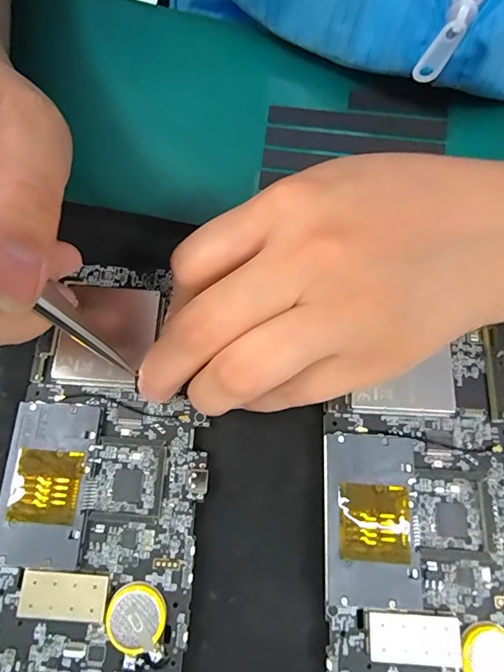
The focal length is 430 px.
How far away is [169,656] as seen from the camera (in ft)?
0.496

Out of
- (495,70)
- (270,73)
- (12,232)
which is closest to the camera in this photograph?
(12,232)

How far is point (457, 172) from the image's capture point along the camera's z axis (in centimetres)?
14.6

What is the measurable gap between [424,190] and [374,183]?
16 millimetres

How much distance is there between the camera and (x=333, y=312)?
12.9cm

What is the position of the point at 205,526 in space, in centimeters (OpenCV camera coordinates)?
(-1.8, 7.2, 16.6)

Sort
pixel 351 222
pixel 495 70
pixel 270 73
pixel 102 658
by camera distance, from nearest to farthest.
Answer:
pixel 351 222
pixel 102 658
pixel 495 70
pixel 270 73

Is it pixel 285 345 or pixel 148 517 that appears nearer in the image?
pixel 285 345

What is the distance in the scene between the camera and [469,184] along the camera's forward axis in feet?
0.471

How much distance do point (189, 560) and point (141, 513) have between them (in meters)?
0.024

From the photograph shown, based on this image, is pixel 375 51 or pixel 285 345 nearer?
pixel 285 345

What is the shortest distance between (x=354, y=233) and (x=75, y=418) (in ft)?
0.405

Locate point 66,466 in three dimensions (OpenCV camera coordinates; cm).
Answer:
(-7.0, 4.9, 16.2)

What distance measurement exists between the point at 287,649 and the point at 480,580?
7.2 centimetres

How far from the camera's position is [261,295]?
5.11 inches

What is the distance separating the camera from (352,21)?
0.191 meters

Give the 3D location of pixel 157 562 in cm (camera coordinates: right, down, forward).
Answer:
(-3.4, 8.2, 15.8)

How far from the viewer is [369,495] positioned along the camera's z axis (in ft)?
0.532

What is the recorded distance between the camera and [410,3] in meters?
0.174

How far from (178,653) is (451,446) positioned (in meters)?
0.123

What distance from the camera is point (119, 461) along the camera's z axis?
0.548 ft

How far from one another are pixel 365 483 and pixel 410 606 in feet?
0.133
